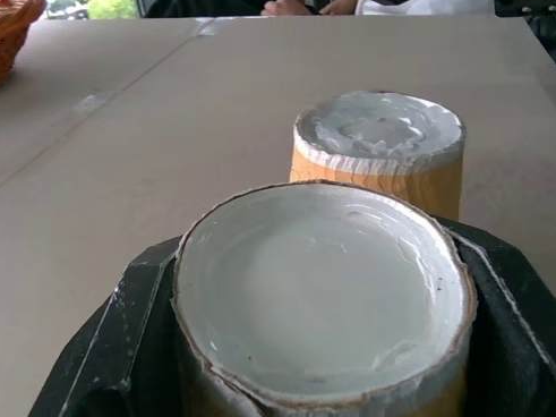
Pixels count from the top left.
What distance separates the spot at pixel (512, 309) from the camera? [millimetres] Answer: 63 millimetres
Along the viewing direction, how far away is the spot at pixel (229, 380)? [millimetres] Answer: 60 millimetres
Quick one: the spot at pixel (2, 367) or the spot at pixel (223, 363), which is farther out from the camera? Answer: The spot at pixel (2, 367)
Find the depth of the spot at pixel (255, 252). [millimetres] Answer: 81 millimetres
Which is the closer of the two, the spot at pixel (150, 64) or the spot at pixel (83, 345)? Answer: The spot at pixel (83, 345)
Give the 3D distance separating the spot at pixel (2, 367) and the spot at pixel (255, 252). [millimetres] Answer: 147 millimetres
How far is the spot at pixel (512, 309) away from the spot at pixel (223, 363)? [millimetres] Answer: 41 millimetres
